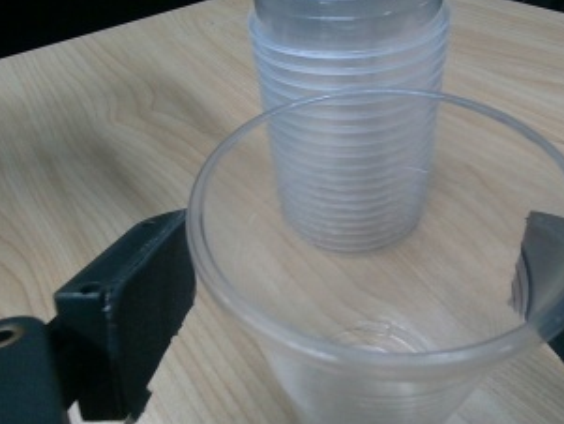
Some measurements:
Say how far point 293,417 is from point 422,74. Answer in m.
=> 0.119 m.
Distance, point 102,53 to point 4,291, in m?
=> 0.271 m.
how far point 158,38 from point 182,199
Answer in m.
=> 0.248 m.
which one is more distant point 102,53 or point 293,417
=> Point 102,53.
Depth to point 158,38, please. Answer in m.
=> 0.400 m.
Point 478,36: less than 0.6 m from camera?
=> Yes.
